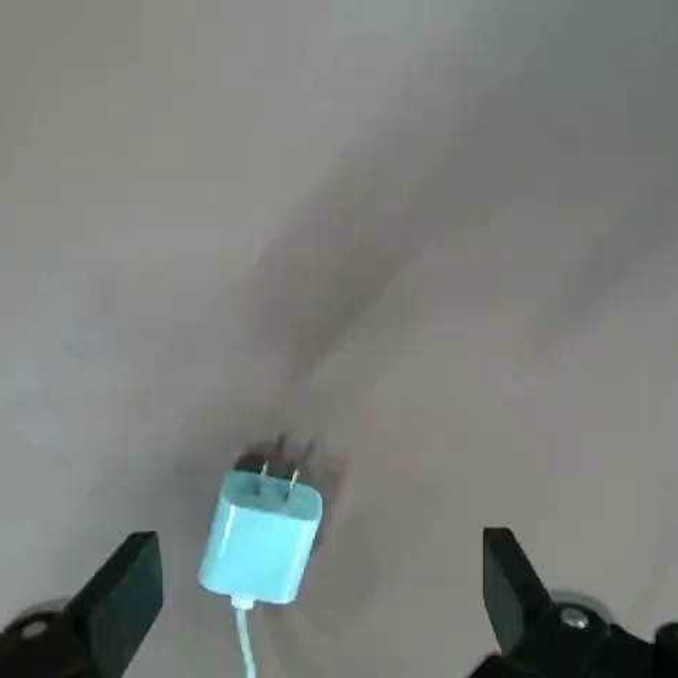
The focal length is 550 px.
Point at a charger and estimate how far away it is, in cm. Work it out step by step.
Location: (267, 516)
Opposite edges: (205, 553), (300, 581)
Apparent size = sqrt((300 - 205)^2 + (581 - 553)^2) = 99 px
True size ≈ 4.1 cm
Depth = focal length * true size / apparent size = 550 * 4.1 / 99 = 22.8 cm
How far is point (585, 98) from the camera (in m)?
0.20
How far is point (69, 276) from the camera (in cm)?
21.0
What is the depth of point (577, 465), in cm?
25.4
